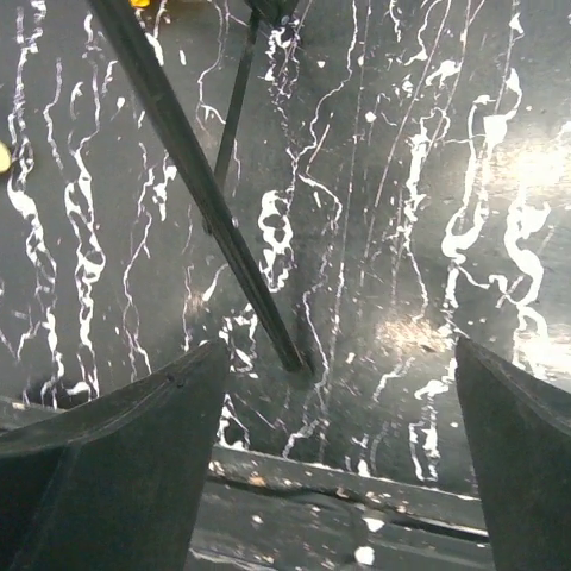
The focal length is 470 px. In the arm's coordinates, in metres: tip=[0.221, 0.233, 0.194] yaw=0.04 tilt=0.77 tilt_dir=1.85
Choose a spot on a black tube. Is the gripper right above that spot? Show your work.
Black tube: pixel (124, 35)
Spot straight below the gripper: (403, 288)
Error right in the picture ≈ -0.072 m
Error up in the picture ≈ 0.102 m
Picture right, in the arm's axes = (cos(yaw), sin(yaw)) = (cos(0.04), sin(0.04)) = (0.999, 0.040)
Picture up, in the arm's axes = (-sin(yaw), cos(yaw)) = (-0.040, 0.999)
Move = error right · picture right + error up · picture up = -0.072 · (0.999, 0.040) + 0.102 · (-0.040, 0.999) = (-0.076, 0.099) m
Goal = tip + move = (0.221, 0.233) + (-0.076, 0.099) = (0.145, 0.332) m
Distance to move = √((-0.076)² + 0.099²) = 0.125 m
Lined up (within 0.02 m)? 0.125 ≥ 0.02, so no
